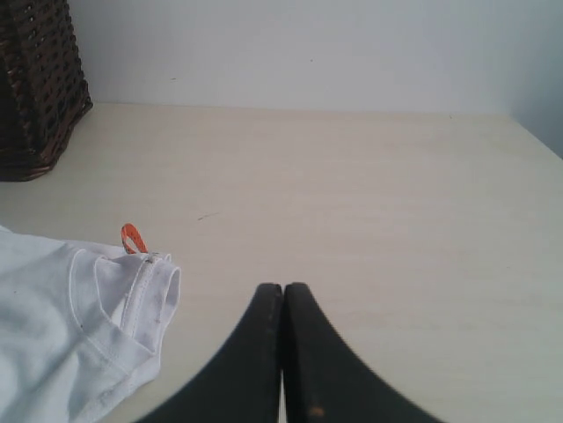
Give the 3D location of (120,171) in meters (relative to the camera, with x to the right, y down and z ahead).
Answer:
(-0.187, -0.027, 0.509)

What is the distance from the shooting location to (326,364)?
0.078 m

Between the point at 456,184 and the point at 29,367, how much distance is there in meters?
0.464

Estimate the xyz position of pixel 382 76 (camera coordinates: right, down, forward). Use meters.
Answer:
(0.154, -0.179, 0.657)

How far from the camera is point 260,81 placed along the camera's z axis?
65.8 cm

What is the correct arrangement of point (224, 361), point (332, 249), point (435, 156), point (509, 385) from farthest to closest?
1. point (435, 156)
2. point (332, 249)
3. point (509, 385)
4. point (224, 361)

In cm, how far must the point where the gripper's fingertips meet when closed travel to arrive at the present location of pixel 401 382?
22.0

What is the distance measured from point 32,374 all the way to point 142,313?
0.236 ft

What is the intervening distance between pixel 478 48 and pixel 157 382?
60.5 centimetres

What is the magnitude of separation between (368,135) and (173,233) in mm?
335

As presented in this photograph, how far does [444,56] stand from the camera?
0.639m

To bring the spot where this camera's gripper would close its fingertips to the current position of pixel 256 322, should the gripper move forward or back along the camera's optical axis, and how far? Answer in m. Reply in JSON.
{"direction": "back", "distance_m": 0.027}

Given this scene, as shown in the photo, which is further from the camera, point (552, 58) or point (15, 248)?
point (552, 58)

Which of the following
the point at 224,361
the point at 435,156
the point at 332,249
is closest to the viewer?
the point at 224,361

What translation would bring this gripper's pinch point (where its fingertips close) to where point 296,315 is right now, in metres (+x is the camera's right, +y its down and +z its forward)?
(0.002, -0.007, -0.024)

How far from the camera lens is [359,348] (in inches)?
12.70

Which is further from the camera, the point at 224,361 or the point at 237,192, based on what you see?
the point at 237,192

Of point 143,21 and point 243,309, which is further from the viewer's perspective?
point 143,21

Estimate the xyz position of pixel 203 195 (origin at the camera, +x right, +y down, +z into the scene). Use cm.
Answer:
(-8.4, 0.0, 47.7)

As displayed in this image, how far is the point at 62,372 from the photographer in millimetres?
268

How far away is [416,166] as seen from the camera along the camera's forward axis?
0.559m

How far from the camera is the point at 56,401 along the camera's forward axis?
25.9 centimetres

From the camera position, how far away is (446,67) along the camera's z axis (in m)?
0.650

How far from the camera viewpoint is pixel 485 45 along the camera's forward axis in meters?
0.630

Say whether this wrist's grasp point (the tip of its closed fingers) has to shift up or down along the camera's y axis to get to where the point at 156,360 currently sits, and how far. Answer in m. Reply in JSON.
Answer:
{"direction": "down", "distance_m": 0.077}

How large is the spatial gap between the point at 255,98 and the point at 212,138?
0.403 feet
